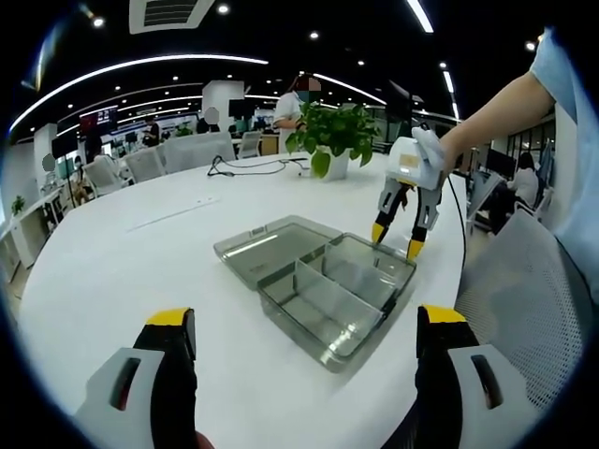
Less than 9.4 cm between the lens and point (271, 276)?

no

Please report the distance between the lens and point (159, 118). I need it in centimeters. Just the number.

389.2

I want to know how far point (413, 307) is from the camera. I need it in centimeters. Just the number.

21.3

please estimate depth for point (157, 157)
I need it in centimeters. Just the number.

118.1

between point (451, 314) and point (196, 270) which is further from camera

point (196, 270)

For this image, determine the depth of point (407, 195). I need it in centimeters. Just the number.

63.9

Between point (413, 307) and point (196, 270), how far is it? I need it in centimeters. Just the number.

31.0

